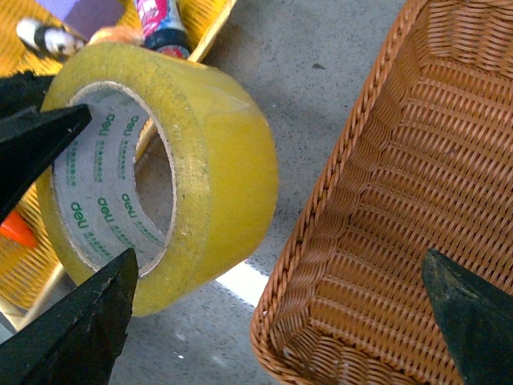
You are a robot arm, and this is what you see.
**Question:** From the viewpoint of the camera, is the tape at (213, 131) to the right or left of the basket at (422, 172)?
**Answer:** left

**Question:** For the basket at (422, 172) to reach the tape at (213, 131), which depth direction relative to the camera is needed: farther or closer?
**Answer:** closer

